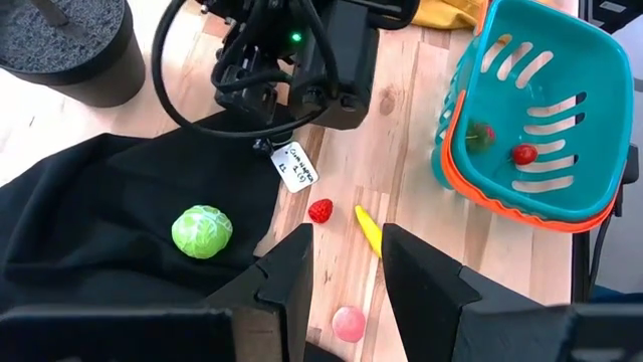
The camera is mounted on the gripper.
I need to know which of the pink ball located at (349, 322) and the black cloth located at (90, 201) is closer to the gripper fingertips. the pink ball
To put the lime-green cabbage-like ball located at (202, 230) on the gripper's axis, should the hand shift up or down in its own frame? down
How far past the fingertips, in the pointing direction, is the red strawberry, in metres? about 0.211 metres
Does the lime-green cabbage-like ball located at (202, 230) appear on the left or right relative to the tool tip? left
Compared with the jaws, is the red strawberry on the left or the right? left
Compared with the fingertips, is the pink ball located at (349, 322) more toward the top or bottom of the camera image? bottom
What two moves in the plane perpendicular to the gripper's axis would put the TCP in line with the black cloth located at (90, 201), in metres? 0.230 metres left / 0.064 metres down
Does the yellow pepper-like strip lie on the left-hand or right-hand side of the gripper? right
